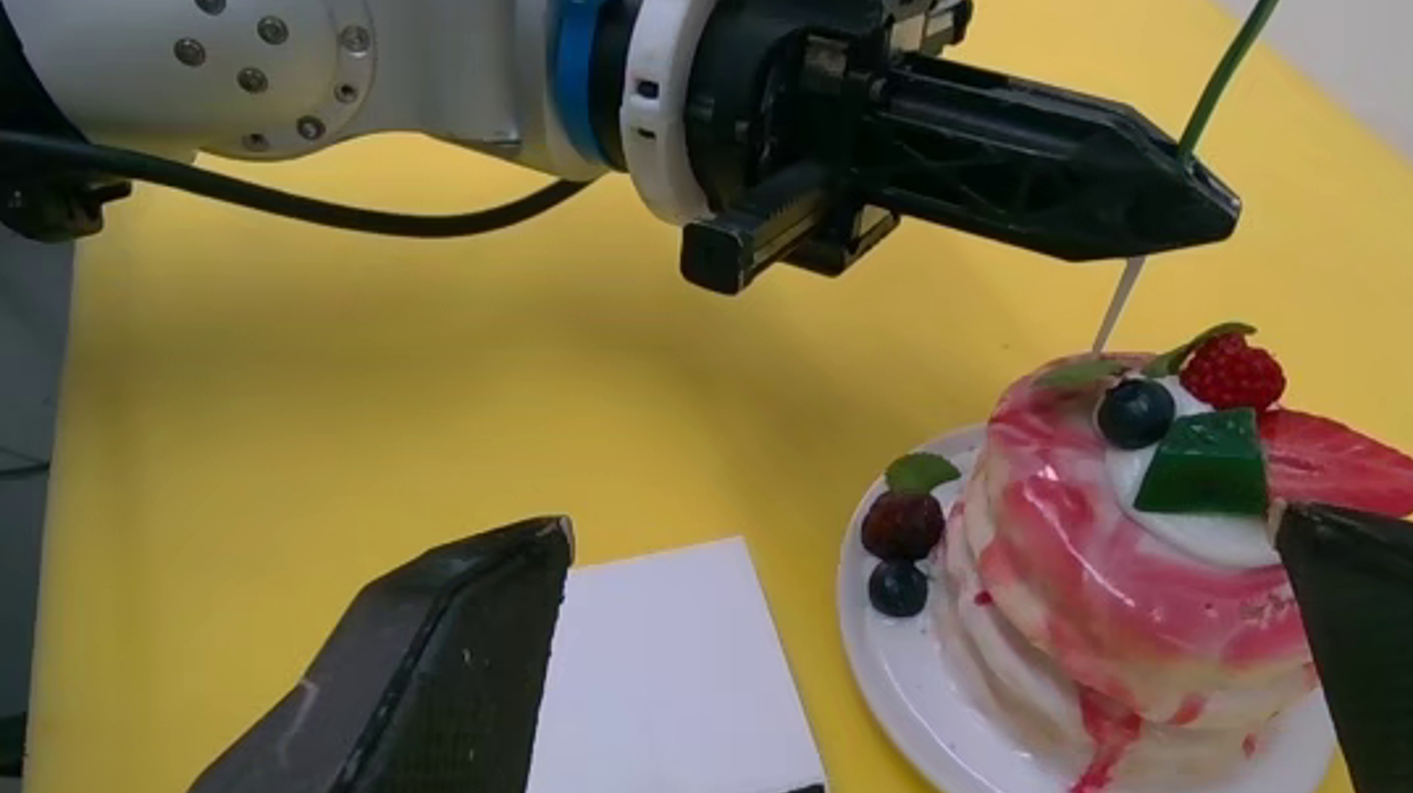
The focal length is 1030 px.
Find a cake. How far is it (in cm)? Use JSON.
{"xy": [1112, 602], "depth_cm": 18.7}
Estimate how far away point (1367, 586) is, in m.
0.086
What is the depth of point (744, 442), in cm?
28.6
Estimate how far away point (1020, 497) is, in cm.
19.6
